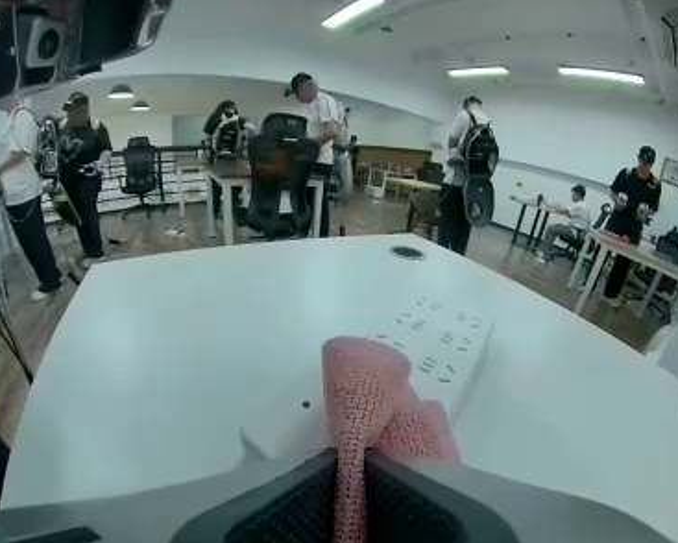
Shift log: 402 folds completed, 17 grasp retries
Prompt: Taking the cloth seen at (368, 410) as the reference, how far behind it is the surface at (547, 401) in depth? Reply in plain English.
Response: 0.08 meters farther.

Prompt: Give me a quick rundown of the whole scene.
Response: A gripper is over a white table, with a piece of pink woven fabric at its jaws and a flat white object beyond it. Behind that is a large room with desks and office chairs, where several people are standing, some wearing backpacks, and one is seated at the right.

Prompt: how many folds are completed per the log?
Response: The log shows 402 folds completed.

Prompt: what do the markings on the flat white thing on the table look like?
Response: They're short dark dashes in small groups, set at different angles.

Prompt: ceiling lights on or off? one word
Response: On

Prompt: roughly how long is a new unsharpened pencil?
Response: A standard new pencil is about 19 cm long.

